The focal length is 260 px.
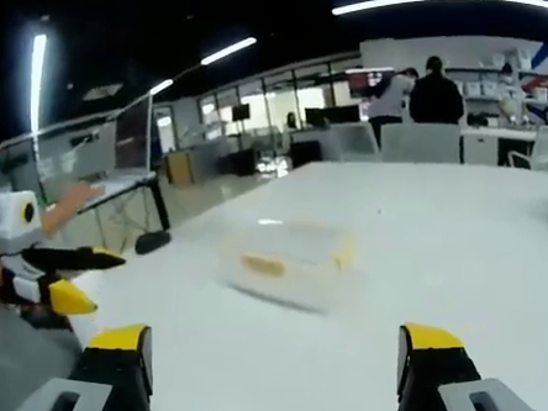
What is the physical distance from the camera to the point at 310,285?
12.60 inches

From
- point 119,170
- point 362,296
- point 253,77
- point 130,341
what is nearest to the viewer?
point 130,341

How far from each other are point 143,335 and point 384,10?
509.1cm

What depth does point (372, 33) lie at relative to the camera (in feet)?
13.367

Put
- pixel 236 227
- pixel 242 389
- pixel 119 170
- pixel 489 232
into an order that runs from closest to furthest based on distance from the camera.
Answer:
pixel 242 389, pixel 489 232, pixel 236 227, pixel 119 170

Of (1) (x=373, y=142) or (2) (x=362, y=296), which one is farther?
(1) (x=373, y=142)

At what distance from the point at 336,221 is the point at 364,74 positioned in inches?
113.73

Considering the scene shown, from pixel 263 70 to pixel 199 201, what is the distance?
3256 mm

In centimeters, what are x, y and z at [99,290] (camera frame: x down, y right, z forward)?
(16.7, -34.1, 40.9)

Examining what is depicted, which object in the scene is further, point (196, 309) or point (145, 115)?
point (145, 115)

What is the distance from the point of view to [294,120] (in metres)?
5.076

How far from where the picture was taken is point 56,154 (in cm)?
378.6

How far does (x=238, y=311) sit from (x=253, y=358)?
3.49 inches

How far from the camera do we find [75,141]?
13.224 ft

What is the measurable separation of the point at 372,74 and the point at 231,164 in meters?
3.226

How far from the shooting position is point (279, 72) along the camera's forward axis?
16.395 ft

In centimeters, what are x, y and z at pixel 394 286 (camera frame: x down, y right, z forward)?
(11.4, 16.9, 32.7)

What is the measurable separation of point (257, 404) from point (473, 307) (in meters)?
0.278

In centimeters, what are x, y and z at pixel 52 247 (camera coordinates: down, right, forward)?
(5.4, -28.4, 24.3)

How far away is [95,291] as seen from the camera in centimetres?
40.4

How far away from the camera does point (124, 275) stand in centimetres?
46.2

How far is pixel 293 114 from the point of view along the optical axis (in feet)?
16.497

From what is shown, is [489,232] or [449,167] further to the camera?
[449,167]
